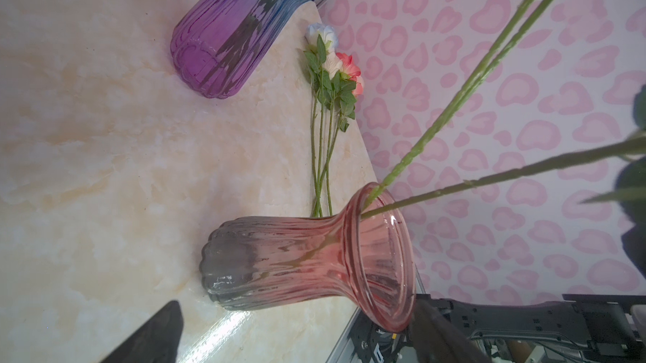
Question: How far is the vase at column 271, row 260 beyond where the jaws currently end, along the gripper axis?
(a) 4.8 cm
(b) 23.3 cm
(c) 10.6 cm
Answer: (c) 10.6 cm

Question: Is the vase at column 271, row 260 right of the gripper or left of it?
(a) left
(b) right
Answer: (a) left

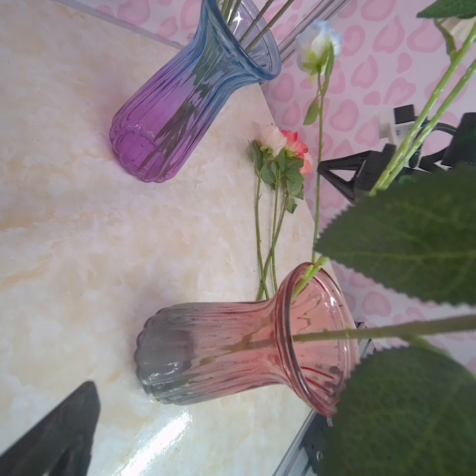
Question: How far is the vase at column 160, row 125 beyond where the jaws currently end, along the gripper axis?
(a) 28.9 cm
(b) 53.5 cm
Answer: (a) 28.9 cm

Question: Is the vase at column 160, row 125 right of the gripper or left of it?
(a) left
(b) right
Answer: (a) left

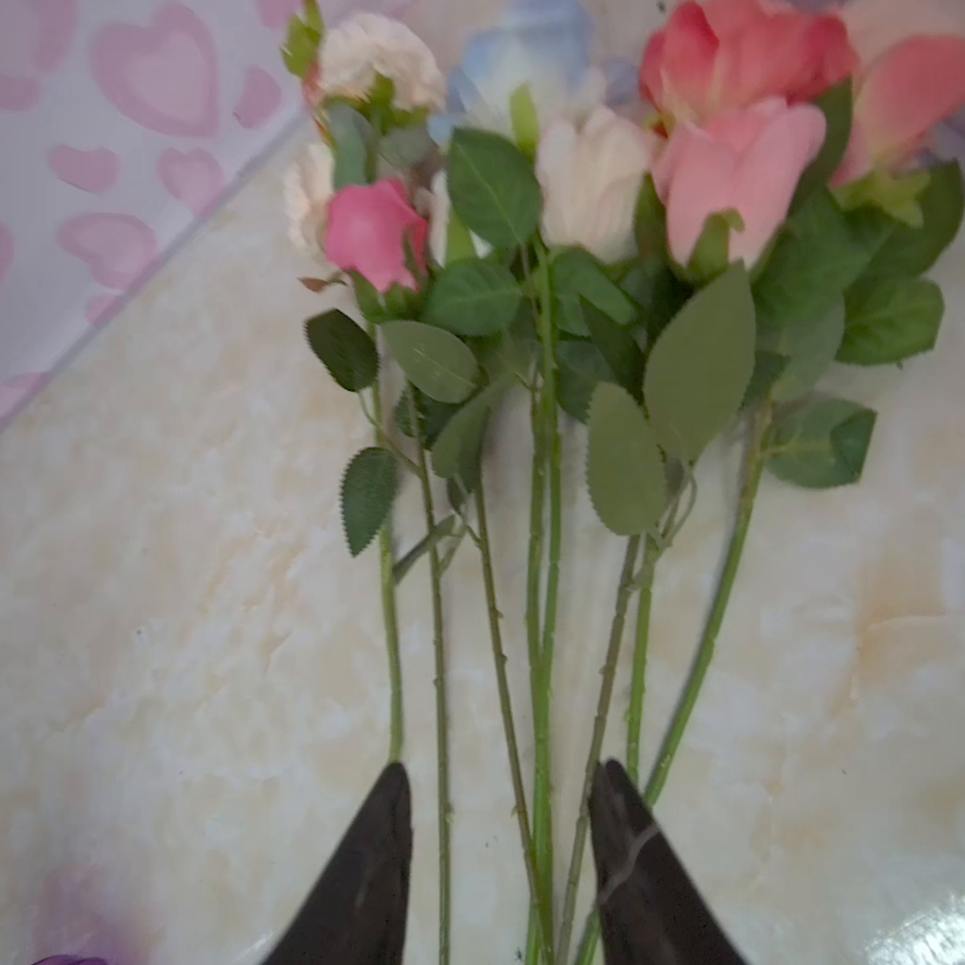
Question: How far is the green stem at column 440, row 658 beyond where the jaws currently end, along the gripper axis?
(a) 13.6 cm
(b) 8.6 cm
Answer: (a) 13.6 cm

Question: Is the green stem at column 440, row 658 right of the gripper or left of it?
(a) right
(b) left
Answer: (b) left

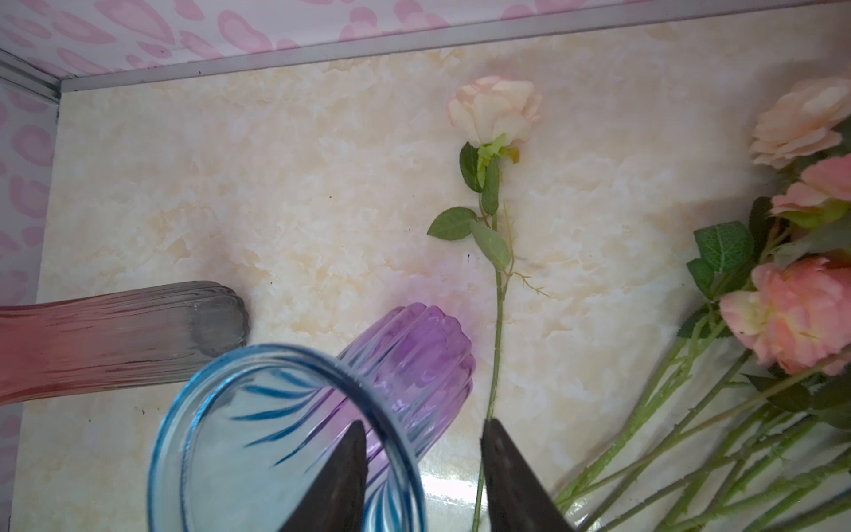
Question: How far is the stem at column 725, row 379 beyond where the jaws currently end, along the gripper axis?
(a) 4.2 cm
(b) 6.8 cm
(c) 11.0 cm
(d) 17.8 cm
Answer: (c) 11.0 cm

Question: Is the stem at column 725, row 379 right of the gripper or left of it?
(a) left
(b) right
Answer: (b) right

